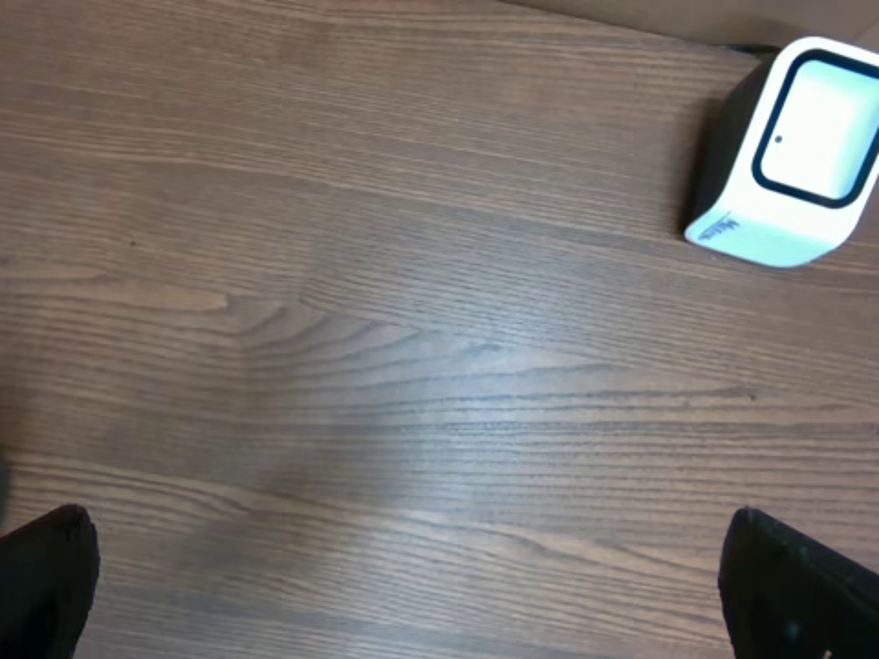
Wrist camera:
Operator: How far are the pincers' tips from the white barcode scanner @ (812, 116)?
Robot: 40.2 centimetres.
